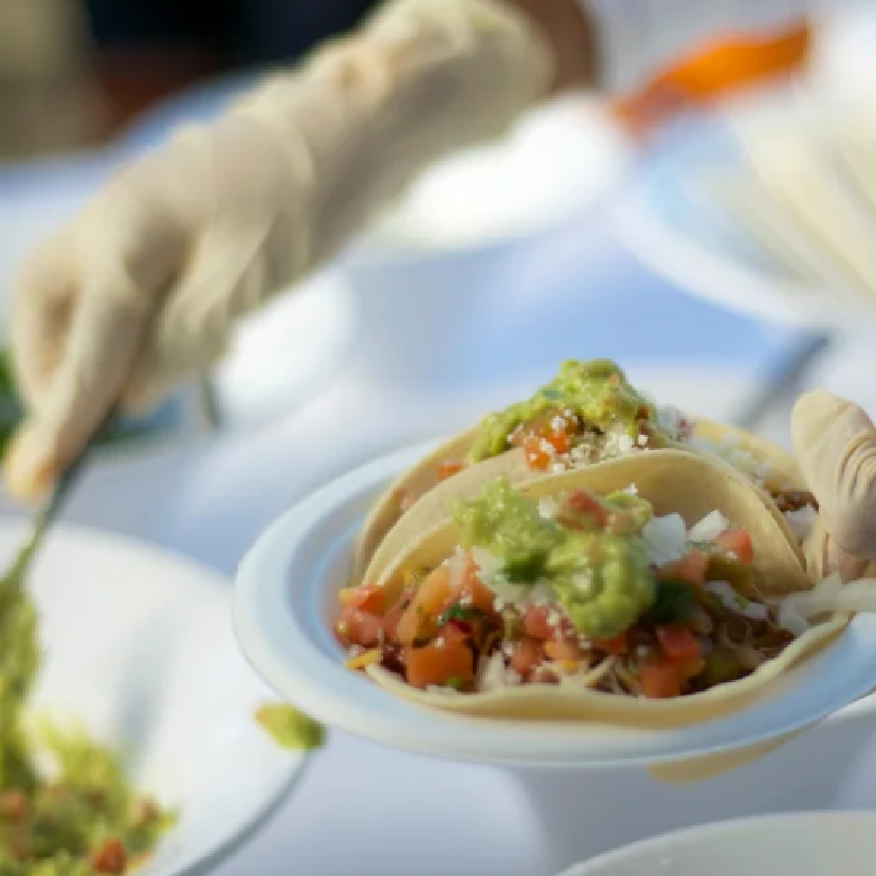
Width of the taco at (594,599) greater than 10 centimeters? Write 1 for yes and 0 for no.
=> 0
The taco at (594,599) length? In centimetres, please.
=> The longest measurement of the taco at (594,599) is around 14.2 centimeters.
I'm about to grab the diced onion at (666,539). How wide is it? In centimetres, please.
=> For the diced onion at (666,539), the width is 1.2 centimeters.
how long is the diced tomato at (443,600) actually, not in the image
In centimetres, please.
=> At full length, the diced tomato at (443,600) measures close to 2.7 centimeters.
